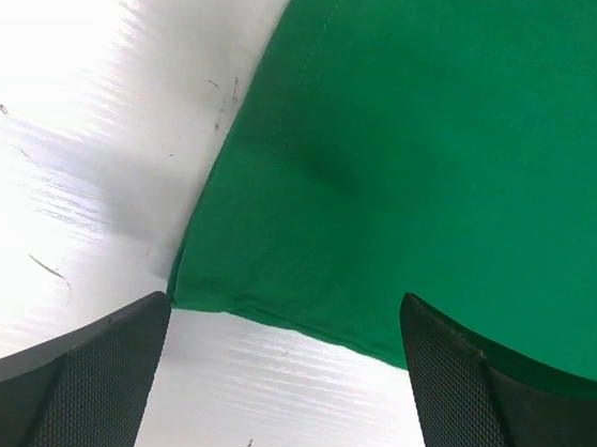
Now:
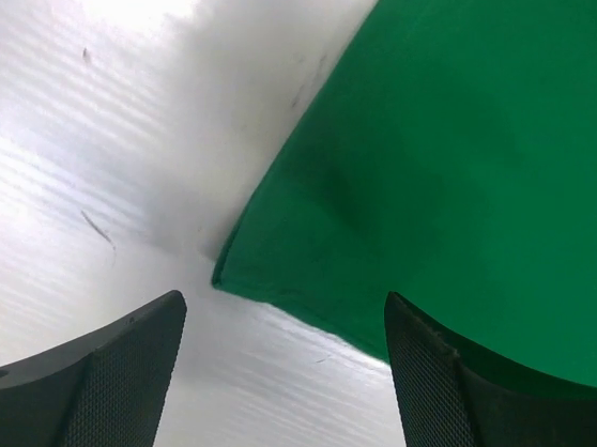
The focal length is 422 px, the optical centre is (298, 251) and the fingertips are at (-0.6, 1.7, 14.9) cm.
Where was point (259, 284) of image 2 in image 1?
[213, 297]
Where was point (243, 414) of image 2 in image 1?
[217, 411]
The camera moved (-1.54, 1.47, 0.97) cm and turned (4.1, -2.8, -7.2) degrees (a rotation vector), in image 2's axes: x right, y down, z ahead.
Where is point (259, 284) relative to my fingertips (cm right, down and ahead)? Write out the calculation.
Same point in image 1: (213, 297)
Lens distortion: small
With the camera's turn undone = (213, 297) rotated by (-4.1, 2.8, 7.2) degrees = (227, 317)
Disparity in y = 317 − 284 = 33 px
Pixels from centre = 317 − 251 = 66 px
Depth = (focal length × move down − pixels from centre × move ahead) ÷ disparity = (422 × 1.47 − 66 × 0.97) ÷ 33 = (620.34 − 64.02) ÷ 33 = 556.32 ÷ 33 = 16.9 cm
Right of the camera = (x − centre x) × depth ÷ focal length = (259 − 298) × 16.9 ÷ 422 = -1.6 cm
Down from the camera = (y − centre y) × depth ÷ focal length = (284 − 251) × 16.9 ÷ 422 = 1.3 cm
Offset = (right, down, depth) − fingertips = (-1.6, 1.3, 16.9) − (-0.6, 1.7, 14.9) = (-1.0, -0.4, 2.0) cm
Between the fingers? maybe
